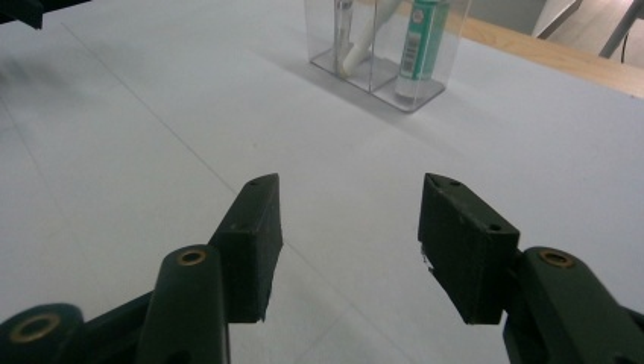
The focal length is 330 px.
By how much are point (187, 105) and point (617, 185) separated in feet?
1.08

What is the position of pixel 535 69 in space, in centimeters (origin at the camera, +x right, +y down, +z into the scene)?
(20.2, -10.7, 30.8)

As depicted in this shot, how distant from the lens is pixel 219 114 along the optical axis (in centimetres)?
27.9

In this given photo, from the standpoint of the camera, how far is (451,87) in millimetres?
293

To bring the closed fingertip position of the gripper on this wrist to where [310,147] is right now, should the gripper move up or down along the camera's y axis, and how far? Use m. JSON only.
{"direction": "up", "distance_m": 0.034}

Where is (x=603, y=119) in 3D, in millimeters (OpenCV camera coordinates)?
(224, -50, 259)

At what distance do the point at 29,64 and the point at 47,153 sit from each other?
167 millimetres

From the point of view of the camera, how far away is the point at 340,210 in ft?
0.69

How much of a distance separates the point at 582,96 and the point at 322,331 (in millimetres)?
291

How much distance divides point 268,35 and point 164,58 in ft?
0.38

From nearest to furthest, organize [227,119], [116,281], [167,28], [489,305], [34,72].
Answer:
[489,305] → [116,281] → [227,119] → [34,72] → [167,28]

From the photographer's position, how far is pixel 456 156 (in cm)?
23.7

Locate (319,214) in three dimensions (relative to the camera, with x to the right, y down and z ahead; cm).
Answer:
(0.0, 2.0, 20.7)

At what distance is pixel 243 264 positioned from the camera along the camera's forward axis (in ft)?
0.24

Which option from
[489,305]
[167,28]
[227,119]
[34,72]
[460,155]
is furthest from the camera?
[167,28]

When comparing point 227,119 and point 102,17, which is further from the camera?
point 102,17

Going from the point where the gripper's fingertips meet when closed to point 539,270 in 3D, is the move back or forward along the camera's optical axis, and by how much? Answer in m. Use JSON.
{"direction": "back", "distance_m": 0.048}

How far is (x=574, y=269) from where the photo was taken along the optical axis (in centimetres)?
6.4

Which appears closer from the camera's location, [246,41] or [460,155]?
[460,155]

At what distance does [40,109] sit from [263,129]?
21.0 centimetres

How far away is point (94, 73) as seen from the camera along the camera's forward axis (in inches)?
13.04

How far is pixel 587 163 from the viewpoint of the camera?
228mm

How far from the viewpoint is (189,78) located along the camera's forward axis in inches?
12.58

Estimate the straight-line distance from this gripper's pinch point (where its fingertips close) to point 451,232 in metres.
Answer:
0.04

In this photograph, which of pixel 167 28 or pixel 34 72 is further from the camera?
pixel 167 28

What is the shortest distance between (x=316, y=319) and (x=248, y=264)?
10.5cm

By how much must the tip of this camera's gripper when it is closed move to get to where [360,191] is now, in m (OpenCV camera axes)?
(0.018, -0.002, 0.106)
